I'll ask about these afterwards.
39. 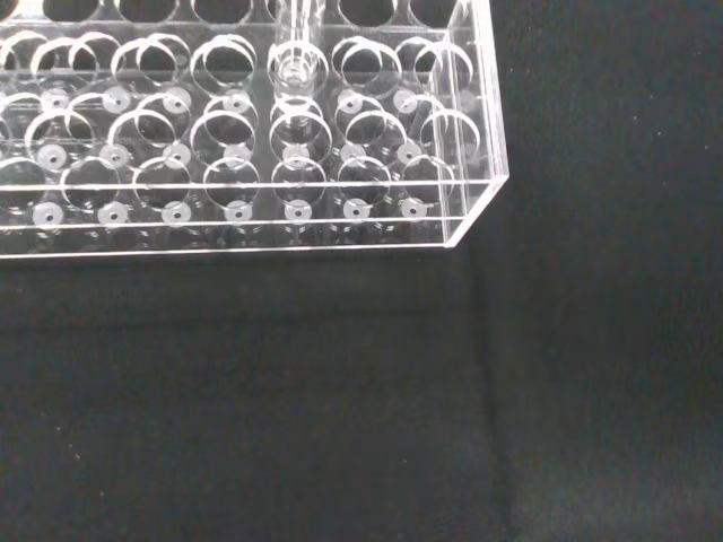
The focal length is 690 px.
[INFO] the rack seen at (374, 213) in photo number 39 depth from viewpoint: 27.7cm
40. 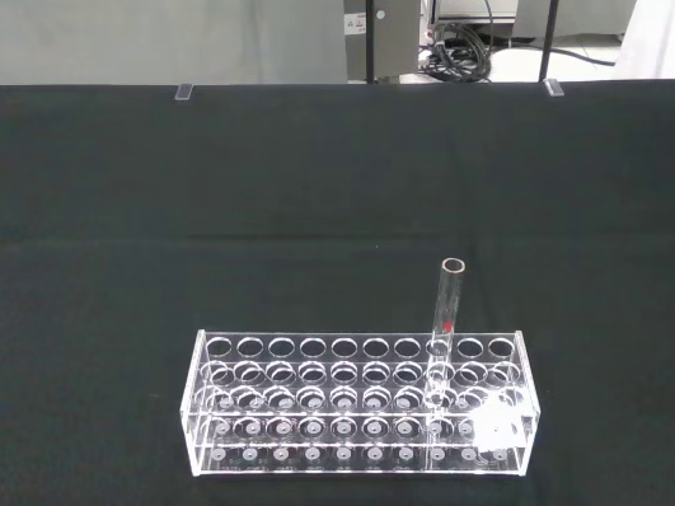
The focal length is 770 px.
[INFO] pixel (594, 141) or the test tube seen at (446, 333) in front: the test tube seen at (446, 333)
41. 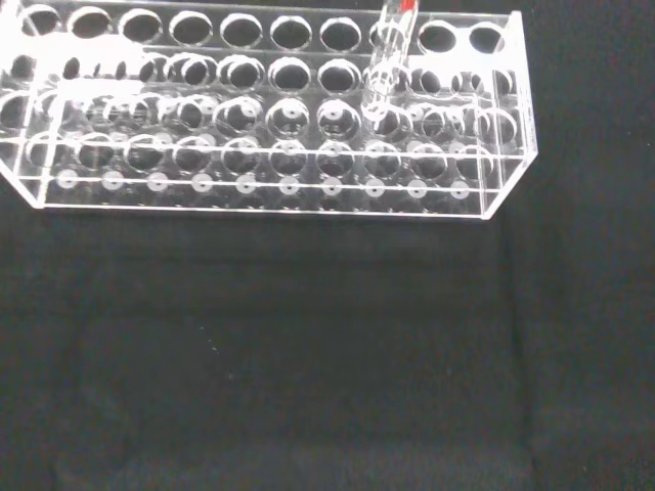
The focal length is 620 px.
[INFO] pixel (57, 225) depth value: 33.3cm
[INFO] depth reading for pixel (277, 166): 32.6cm
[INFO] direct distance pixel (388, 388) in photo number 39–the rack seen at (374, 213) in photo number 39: 7.0cm
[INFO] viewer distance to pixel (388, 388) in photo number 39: 26.9cm
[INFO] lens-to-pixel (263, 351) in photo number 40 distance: 60.8cm
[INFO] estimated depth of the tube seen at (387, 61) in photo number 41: 30.7cm
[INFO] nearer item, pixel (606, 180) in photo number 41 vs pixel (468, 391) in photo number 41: pixel (468, 391) in photo number 41
